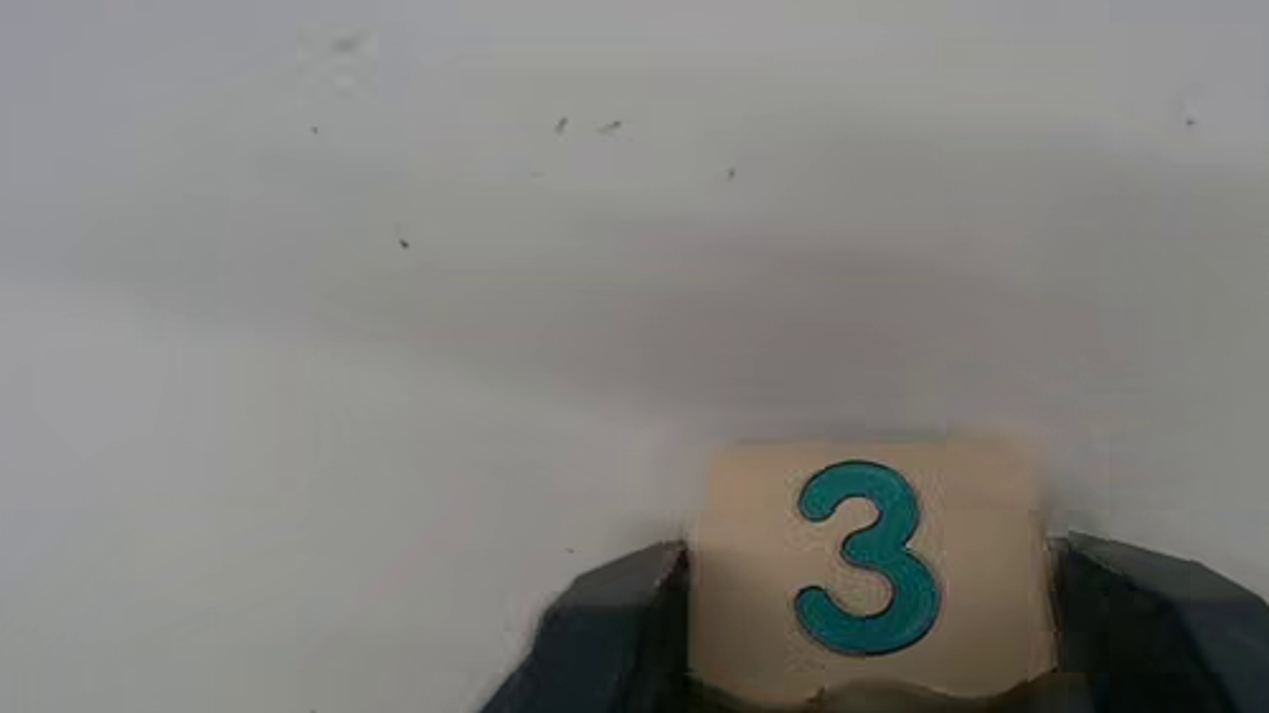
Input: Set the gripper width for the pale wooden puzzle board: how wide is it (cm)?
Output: 2.4
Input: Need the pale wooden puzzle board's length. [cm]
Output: 3.4
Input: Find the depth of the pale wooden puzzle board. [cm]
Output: 9.7
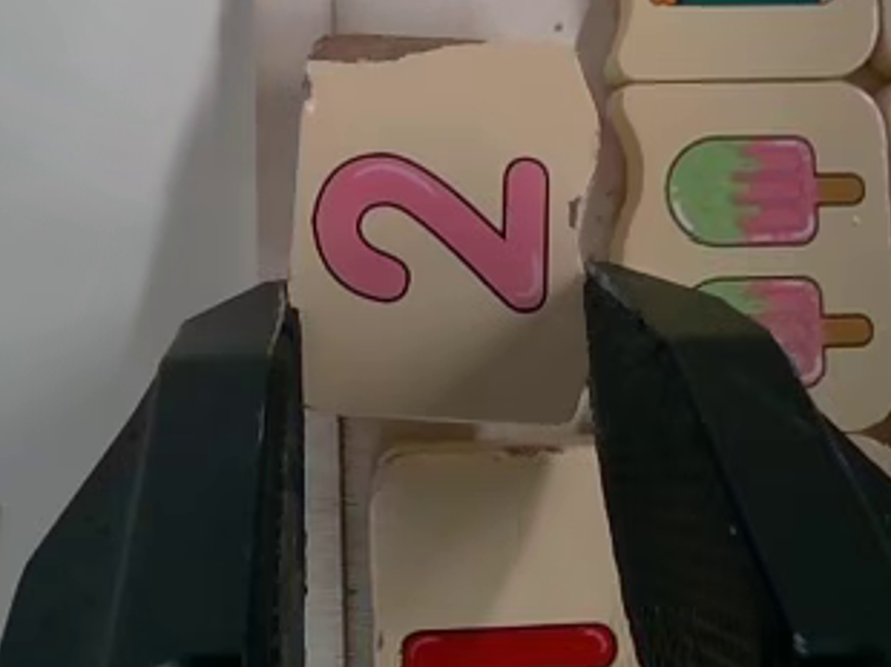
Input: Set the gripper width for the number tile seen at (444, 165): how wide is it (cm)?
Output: 2.4
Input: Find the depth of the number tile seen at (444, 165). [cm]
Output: 9.9
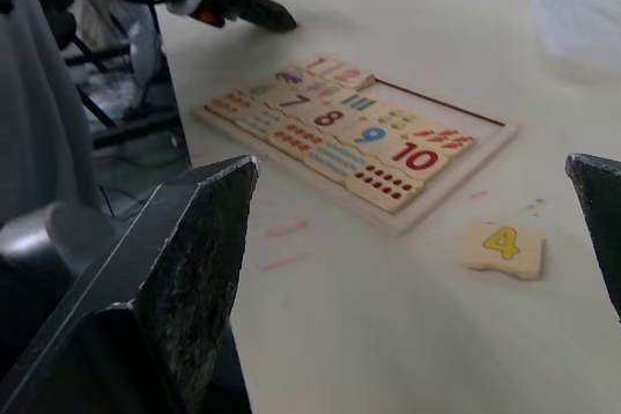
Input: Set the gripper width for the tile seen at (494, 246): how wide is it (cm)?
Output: 3.5
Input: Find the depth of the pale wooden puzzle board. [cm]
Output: 29.2
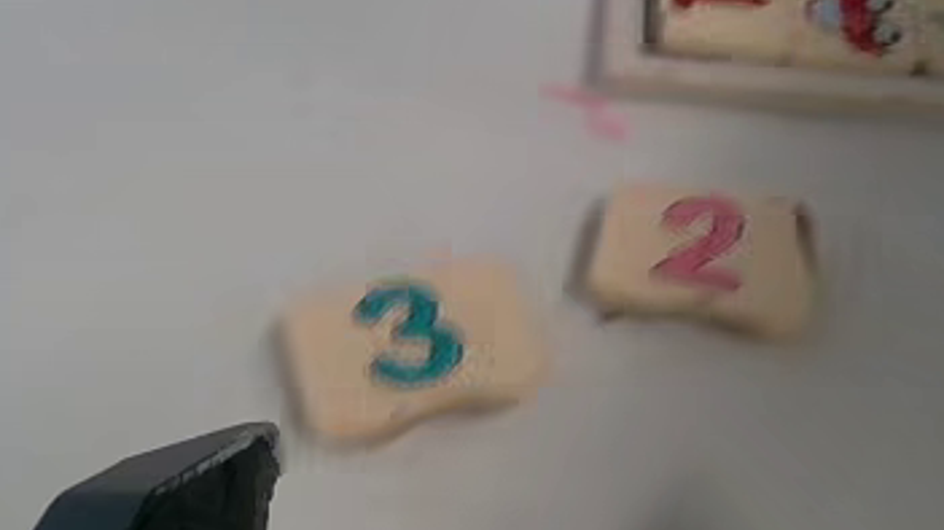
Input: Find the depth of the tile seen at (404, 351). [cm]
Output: 15.9
